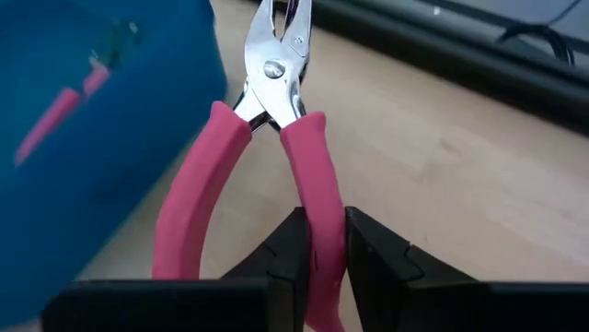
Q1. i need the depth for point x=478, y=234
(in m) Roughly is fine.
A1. 0.13 metres.

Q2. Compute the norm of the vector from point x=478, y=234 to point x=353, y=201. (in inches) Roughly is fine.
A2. 2 inches.

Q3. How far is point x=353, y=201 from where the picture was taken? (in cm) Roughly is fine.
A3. 15 centimetres.

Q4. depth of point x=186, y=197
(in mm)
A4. 100 millimetres.

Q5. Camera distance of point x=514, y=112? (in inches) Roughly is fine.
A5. 6 inches.

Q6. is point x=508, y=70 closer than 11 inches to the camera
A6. Yes.

